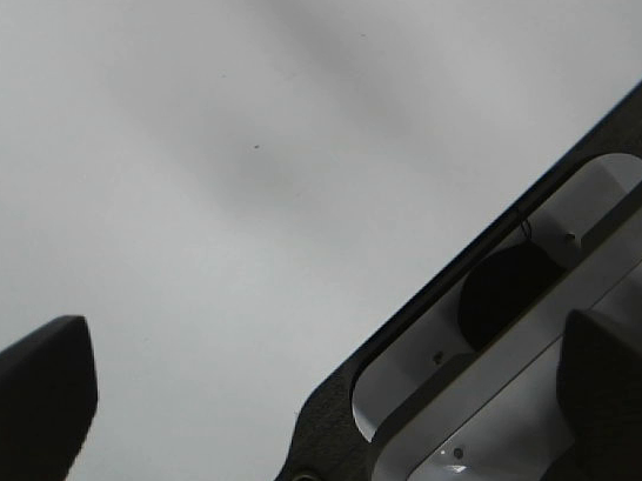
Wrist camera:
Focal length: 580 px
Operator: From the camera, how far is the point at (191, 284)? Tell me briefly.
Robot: Looks like 33.2 cm.
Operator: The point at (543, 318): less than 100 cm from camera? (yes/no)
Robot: yes
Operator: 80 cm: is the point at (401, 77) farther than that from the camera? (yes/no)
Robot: no
